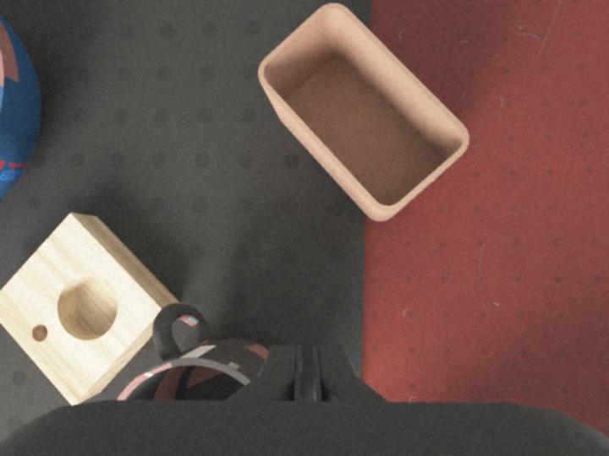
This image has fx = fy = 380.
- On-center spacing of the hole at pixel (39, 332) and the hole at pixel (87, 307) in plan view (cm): 3.8
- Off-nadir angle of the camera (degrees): 8
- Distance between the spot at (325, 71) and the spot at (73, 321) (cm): 24.6
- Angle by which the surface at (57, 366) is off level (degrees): 0
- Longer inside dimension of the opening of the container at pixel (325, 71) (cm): 10.8
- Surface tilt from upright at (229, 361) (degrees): 0
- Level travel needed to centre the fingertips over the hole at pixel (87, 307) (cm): 15.8
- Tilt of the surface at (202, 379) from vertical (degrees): 90
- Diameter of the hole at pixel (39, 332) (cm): 1.2
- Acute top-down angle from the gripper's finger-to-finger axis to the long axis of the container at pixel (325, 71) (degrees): 49
